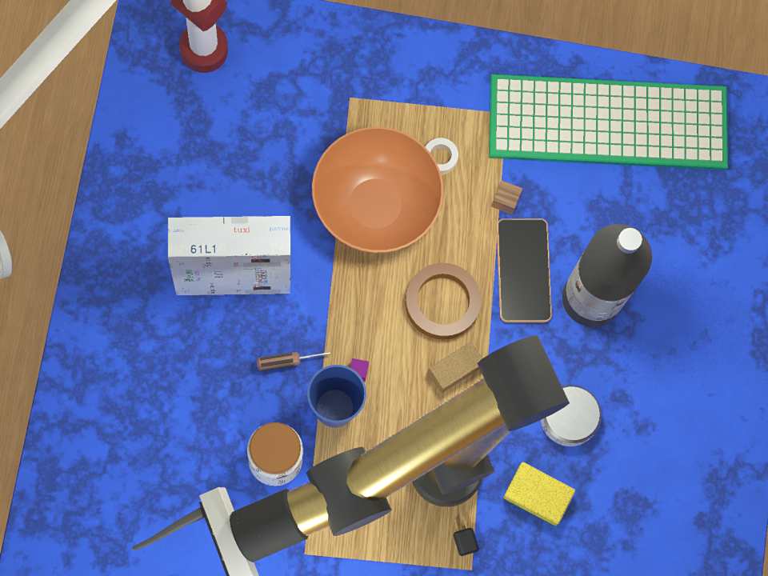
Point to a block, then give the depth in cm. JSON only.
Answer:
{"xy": [360, 367], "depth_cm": 262.3}

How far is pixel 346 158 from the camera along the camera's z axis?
2696 millimetres

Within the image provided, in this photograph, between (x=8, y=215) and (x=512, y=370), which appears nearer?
(x=512, y=370)

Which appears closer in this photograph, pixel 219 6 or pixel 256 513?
pixel 256 513

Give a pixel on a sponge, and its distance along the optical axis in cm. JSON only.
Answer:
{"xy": [538, 494], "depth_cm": 258.6}

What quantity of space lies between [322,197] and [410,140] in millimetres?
152

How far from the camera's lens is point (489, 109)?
2761mm

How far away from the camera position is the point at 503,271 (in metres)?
2.688

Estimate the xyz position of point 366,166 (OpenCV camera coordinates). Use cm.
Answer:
(-2.7, -18.0, 271.3)

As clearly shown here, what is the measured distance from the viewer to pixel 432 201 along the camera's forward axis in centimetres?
267.4

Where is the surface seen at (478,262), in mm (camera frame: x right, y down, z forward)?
(138, -38, 2698)

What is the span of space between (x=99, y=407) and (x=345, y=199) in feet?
1.536

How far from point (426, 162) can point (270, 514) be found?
65.6cm

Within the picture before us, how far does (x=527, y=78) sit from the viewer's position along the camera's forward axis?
9.055ft

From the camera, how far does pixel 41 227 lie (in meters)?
3.496

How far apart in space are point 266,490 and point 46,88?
4.191ft

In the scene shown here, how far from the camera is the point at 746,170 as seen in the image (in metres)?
2.758

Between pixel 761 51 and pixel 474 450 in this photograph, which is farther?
pixel 761 51

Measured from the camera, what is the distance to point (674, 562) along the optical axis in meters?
2.603
